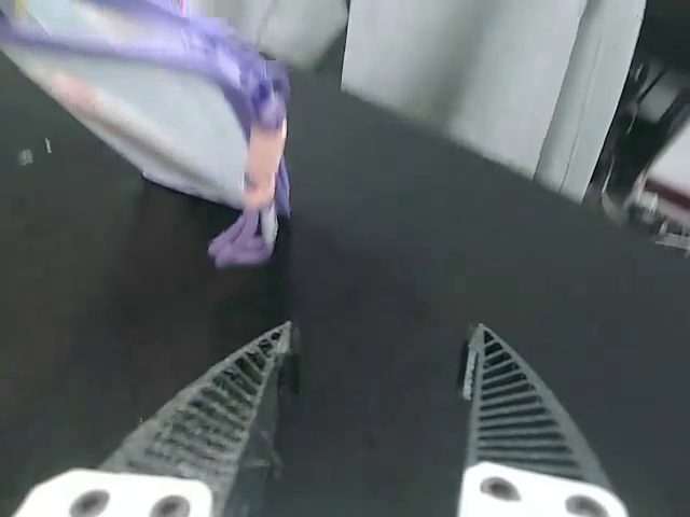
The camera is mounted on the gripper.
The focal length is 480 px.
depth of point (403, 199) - 15 in.
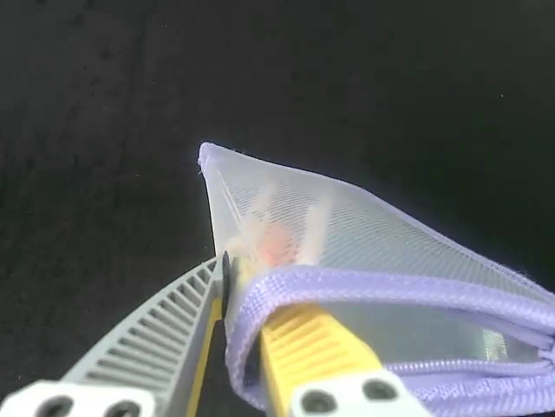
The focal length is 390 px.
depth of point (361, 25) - 18 in.
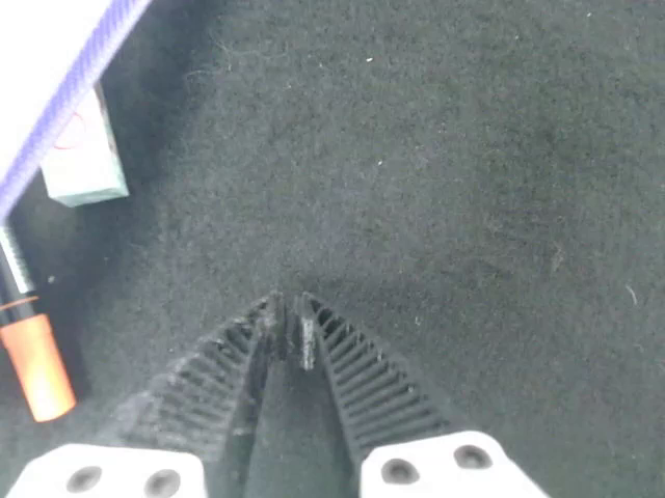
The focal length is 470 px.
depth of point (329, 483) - 6 in.
